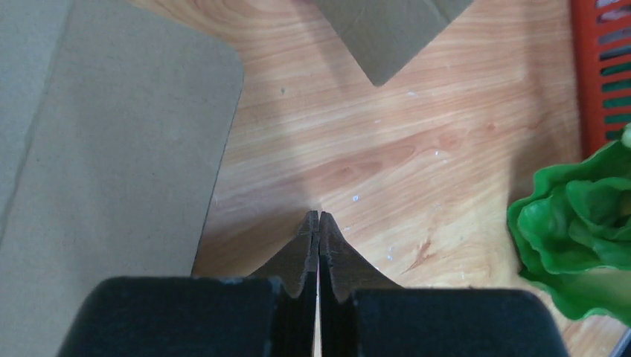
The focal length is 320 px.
In this image, the depth of pixel (133, 244) is roughly 113 mm.
The camera is separated from pixel (566, 306) by 201 mm.
Looking at pixel (78, 264) and pixel (536, 190), the camera sits closer to pixel (78, 264).
The distance from the camera to pixel (440, 193) is 202 mm.
From where the picture was taken, pixel (234, 149) is about 137 mm away.
Pixel (581, 294) appears at a camera distance of 203 mm.
